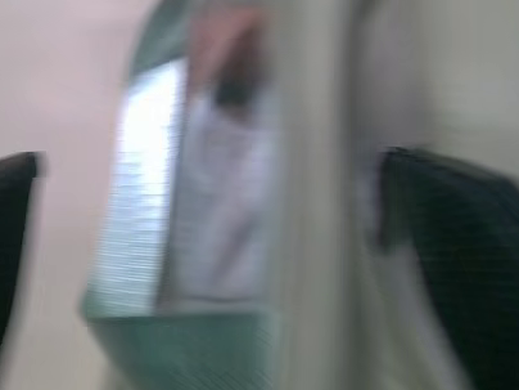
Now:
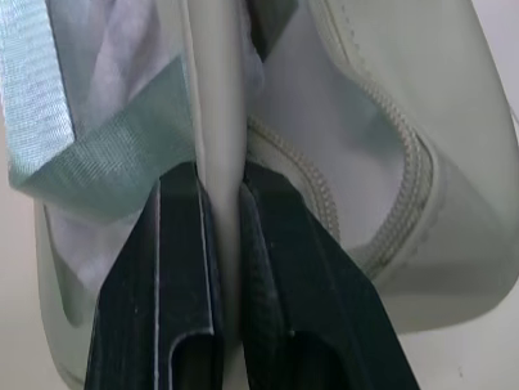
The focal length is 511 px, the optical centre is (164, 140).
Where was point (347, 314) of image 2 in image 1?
on the gripper
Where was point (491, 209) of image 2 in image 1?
out of view
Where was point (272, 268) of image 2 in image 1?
on the gripper
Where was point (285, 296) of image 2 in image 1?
out of view
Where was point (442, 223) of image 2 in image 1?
out of view
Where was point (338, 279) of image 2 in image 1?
on the gripper
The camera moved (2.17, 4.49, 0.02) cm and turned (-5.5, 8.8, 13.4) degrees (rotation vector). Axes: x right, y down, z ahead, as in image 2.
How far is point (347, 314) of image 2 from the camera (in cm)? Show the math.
In image 1: it moves with the camera, so can't triangulate
Depth by eye ≈ 6.1 cm
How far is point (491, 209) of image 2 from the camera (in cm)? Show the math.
In image 1: out of view, so can't triangulate
Depth by eye ≈ 9.6 cm
